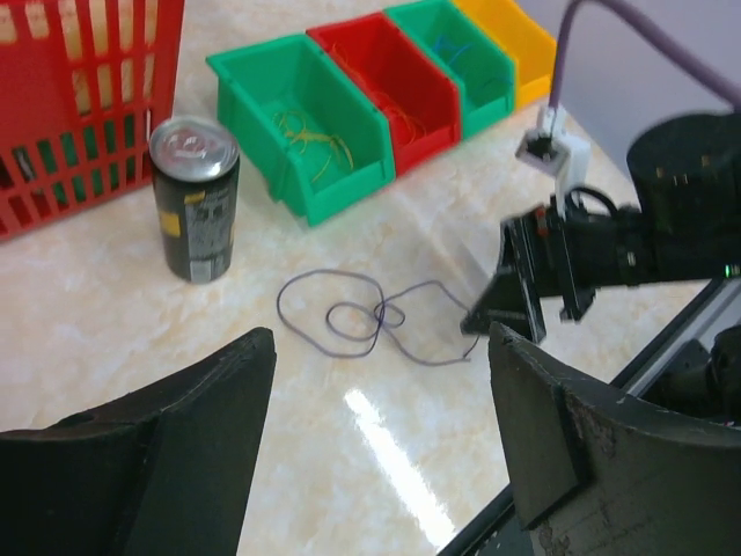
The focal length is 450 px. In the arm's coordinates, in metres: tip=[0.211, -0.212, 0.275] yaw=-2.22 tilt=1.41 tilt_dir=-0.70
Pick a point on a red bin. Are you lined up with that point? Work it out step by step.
Red bin: pixel (83, 99)
Going straight down, the gripper lands at: (279, 458)
Error right in the picture ≈ -0.171 m
Error up in the picture ≈ 0.193 m
Picture right, in the arm's axes = (cos(yaw), sin(yaw)) = (cos(-2.22), sin(-2.22)) = (-0.605, -0.797)
Picture up, in the arm's axes = (-sin(yaw), cos(yaw)) = (0.797, -0.605)
Move = error right * picture right + error up * picture up = -0.171 * (-0.605, -0.797) + 0.193 * (0.797, -0.605) = (0.257, 0.020) m
Goal = tip + move = (0.211, -0.212) + (0.257, 0.020) = (0.468, -0.192) m
Length of the move = sqrt(0.257^2 + 0.020^2) = 0.258 m
Lined up (within 0.02 m)? 0.258 >= 0.02, so no
